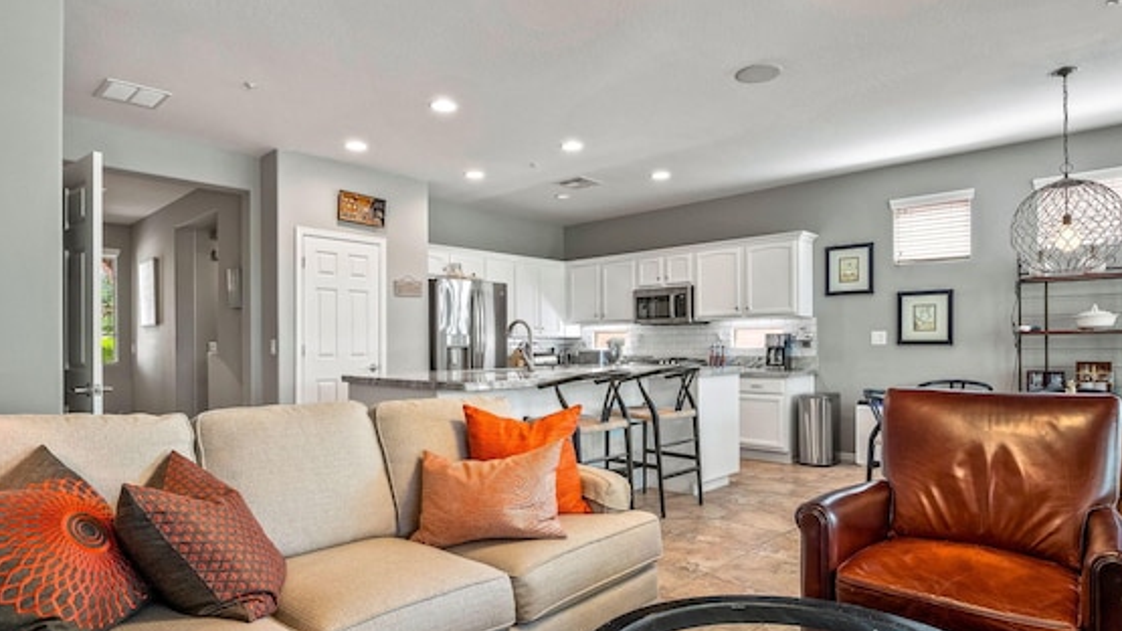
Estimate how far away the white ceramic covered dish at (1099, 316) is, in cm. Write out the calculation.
Endpoints: (1076, 317), (1117, 317)
Actual span: about 28.9 cm
Span in pixels = 1117 - 1076 = 41 px
Focal length: about 660 px
Distance from the camera = focal length * actual span / span in pixels = 660 * 28.9 / 41 = 465.2 cm
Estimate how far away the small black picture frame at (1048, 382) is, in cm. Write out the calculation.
Endpoints: (1025, 381), (1065, 381)
Actual span: about 30.2 cm
Span in pixels = 1065 - 1025 = 40 px
Distance from the camera = focal length * actual span / span in pixels = 660 * 30.2 / 40 = 498.3 cm
